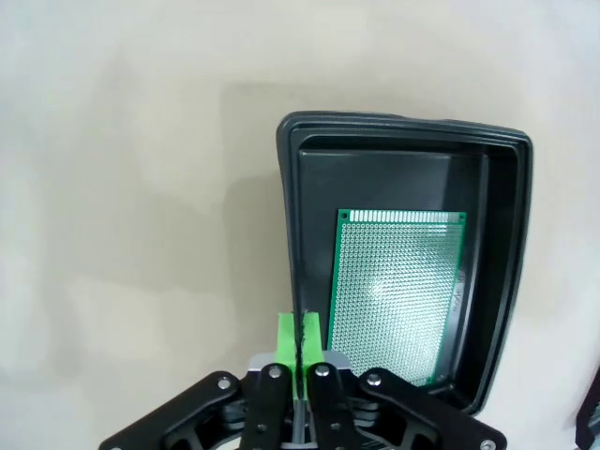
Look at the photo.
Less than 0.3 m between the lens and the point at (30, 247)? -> Yep
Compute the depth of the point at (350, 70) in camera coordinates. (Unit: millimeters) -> 158 mm
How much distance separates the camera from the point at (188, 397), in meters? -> 0.093 m
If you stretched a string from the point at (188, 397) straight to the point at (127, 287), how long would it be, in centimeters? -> 10.3 cm
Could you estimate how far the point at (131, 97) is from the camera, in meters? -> 0.149 m
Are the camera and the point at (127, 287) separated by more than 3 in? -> Yep
